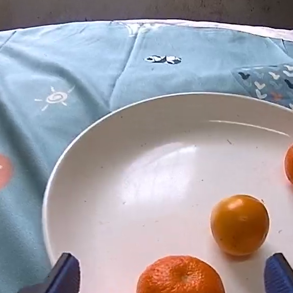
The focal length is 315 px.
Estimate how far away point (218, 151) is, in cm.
27.6
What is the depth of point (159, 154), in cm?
26.8
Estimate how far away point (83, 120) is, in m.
0.298
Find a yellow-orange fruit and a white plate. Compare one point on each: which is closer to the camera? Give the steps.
Yellow-orange fruit: at (239, 224), depth ≈ 18.2 cm
White plate: at (149, 167), depth ≈ 25.7 cm
Compare the depths: 18.2 < 25.7
Answer: yellow-orange fruit
